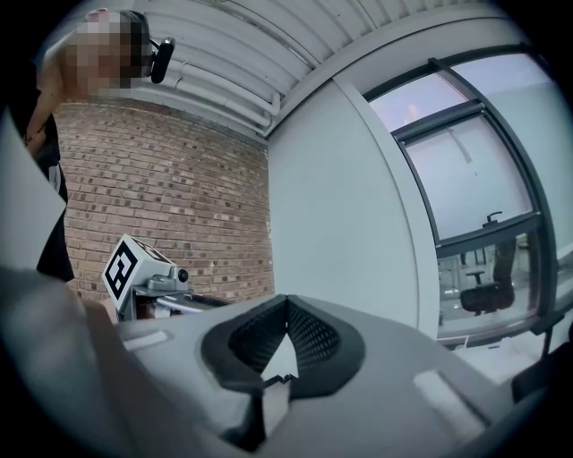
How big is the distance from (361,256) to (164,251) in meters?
1.156

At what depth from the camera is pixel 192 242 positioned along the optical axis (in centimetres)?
80.1

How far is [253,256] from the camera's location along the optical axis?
1.093 m

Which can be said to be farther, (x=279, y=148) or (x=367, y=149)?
(x=279, y=148)

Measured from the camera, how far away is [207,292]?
0.783m

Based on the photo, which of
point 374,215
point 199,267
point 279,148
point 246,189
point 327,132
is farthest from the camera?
point 279,148

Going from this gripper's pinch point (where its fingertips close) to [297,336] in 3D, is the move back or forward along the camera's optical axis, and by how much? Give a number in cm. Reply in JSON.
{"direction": "back", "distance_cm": 2.3}

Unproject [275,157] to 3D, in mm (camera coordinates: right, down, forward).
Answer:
(-136, -781, 1385)

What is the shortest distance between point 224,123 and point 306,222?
1.373 metres

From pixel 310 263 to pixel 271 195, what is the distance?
78.6 centimetres

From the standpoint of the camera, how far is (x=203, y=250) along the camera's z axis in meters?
0.840

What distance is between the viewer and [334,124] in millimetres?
853

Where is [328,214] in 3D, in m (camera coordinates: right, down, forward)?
(0.257, -0.092, 0.837)

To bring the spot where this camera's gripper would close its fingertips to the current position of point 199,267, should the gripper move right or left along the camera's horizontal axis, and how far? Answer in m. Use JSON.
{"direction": "left", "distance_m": 0.583}

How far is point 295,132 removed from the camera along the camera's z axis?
1190 mm

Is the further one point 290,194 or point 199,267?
point 290,194

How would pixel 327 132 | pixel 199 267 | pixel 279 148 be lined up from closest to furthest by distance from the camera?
pixel 199 267 < pixel 327 132 < pixel 279 148

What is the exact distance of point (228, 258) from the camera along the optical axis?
0.949m

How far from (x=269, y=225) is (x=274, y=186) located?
40.0cm

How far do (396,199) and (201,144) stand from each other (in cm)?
148.4

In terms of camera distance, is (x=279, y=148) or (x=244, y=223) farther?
(x=279, y=148)

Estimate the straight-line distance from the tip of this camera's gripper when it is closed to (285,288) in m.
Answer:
1.030

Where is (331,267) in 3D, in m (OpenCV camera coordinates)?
(0.264, 0.235, 0.772)

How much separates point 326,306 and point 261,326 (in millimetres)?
45

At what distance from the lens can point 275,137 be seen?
4.784 ft

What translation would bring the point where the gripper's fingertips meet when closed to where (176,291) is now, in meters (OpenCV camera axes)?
(-0.134, 0.027, 0.028)

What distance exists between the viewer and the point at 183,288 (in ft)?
0.487
